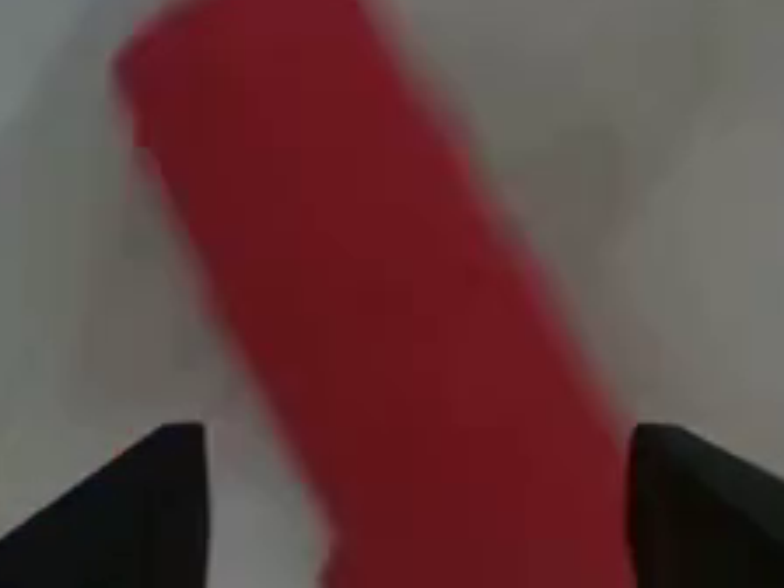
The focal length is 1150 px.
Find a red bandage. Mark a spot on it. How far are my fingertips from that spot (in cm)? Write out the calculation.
Where the fingertips would meet: at (420, 472), depth: about 10.9 cm
Red bandage: at (407, 523), depth: about 14.7 cm
Ahead = object depth - fingertip depth = 14.7 - 10.9 = 3.8 cm
Right of the fingertips: about 0.2 cm
Down from the fingertips: about 1.3 cm
Straight-line distance = sqrt(ahead^2 + right^2 + down^2) = sqrt(3.8^2 + 0.2^2 + 1.3^2) = 4.0 cm
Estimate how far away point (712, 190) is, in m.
0.178
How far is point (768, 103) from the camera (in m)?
0.177
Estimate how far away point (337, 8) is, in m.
0.147
